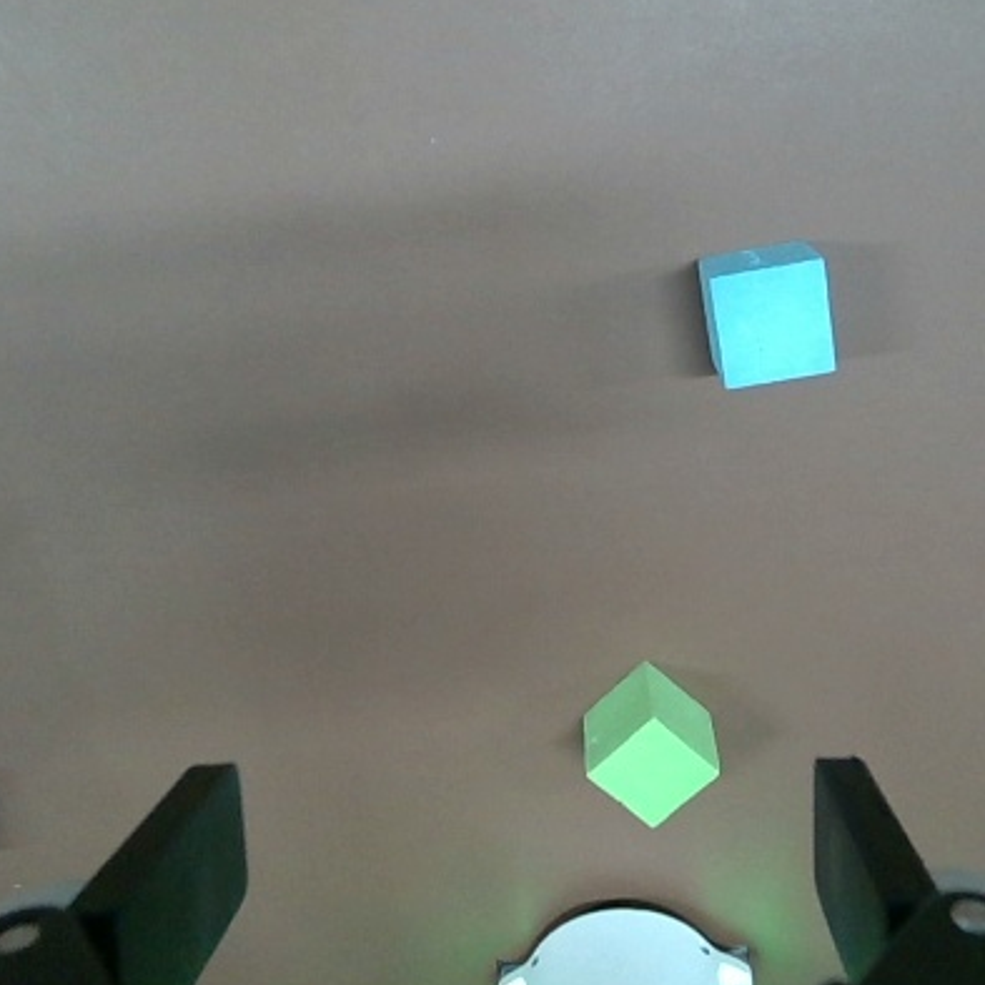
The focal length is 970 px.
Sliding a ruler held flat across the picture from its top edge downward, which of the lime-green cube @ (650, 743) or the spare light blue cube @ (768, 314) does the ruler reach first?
the spare light blue cube
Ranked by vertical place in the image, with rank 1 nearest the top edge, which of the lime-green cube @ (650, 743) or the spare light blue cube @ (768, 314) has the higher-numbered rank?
the lime-green cube
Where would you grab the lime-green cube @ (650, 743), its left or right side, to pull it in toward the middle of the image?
left
